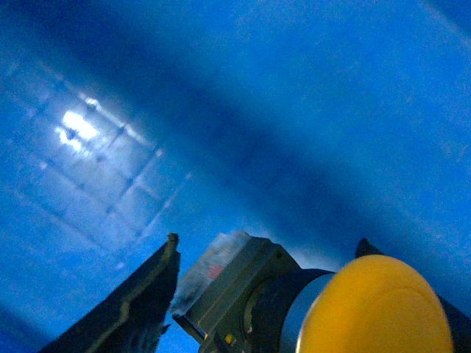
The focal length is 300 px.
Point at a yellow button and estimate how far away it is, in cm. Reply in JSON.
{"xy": [375, 309], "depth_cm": 6.3}
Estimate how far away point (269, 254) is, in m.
0.12
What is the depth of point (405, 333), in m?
0.06
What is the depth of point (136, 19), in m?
0.17
